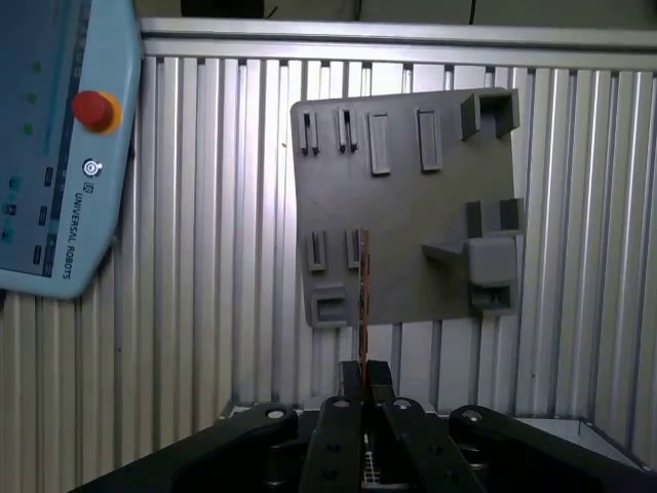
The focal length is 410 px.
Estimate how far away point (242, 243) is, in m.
0.395
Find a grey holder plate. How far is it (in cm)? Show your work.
Pixel: (393, 166)
Edge pixels: (403, 96), (417, 320)
Size in the image = √((417 - 403)² + (320 - 96)²) = 224 px
True size ≈ 21.3 cm
Depth = focal length · true size / size in the image = 410 · 21.3 / 224 = 39.0 cm
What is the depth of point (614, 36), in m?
0.381
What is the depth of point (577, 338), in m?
0.398
